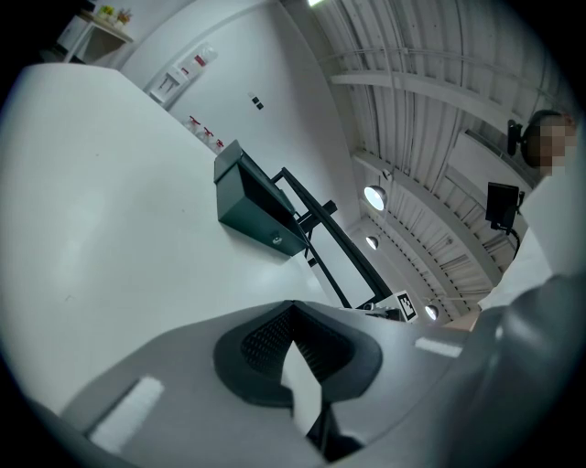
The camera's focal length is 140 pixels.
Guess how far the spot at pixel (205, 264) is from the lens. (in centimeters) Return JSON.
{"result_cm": 12.3}

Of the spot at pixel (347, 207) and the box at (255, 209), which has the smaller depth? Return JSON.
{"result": "box at (255, 209)"}

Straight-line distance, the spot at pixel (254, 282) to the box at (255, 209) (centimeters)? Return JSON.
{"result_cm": 10.3}

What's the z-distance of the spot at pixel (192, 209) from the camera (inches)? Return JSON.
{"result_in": 6.0}

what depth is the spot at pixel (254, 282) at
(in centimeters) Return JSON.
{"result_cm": 17.3}

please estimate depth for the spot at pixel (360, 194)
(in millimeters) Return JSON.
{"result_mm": 3997}

